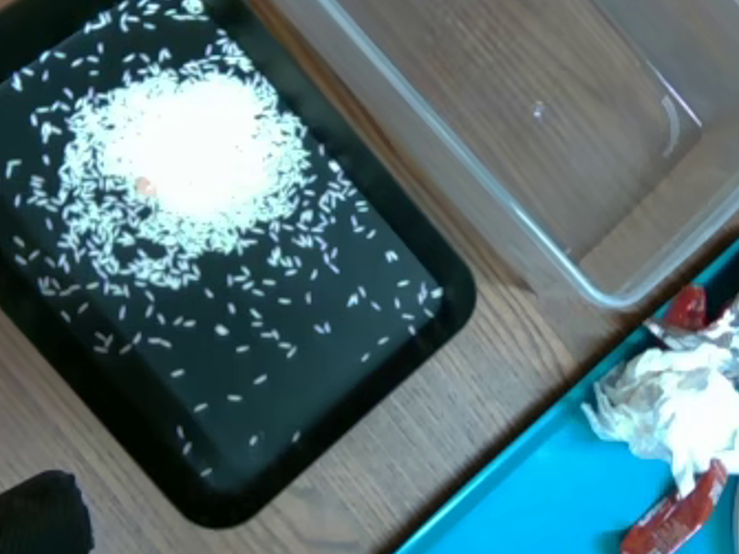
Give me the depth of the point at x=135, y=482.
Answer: 15.3 inches
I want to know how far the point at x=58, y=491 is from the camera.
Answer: 3.7 inches
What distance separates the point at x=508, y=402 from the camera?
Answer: 16.3 inches
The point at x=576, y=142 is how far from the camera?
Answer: 17.1 inches
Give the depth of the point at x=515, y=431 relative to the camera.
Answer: 16.3 inches
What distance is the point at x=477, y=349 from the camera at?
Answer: 16.4 inches
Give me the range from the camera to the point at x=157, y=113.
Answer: 15.9 inches
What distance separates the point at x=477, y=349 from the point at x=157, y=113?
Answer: 8.8 inches
